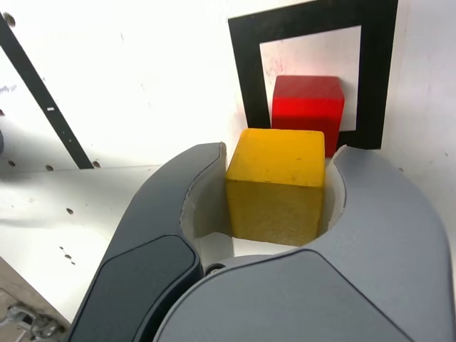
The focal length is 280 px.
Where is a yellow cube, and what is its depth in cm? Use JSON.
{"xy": [276, 170], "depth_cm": 11.3}
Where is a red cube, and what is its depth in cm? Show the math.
Pixel: (308, 102)
Endpoints: (272, 107), (340, 118)
Size in the image = sqrt((340 - 272)^2 + (118 - 107)^2) = 69 px
Actual size ≈ 3.9 cm
Distance from the camera = focal length * actual size / size in the image = 280 * 3.9 / 69 = 15.8 cm
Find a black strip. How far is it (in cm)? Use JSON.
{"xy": [43, 99], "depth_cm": 24.9}
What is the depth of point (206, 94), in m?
0.212
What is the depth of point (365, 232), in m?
0.066
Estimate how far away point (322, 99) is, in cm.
15.6
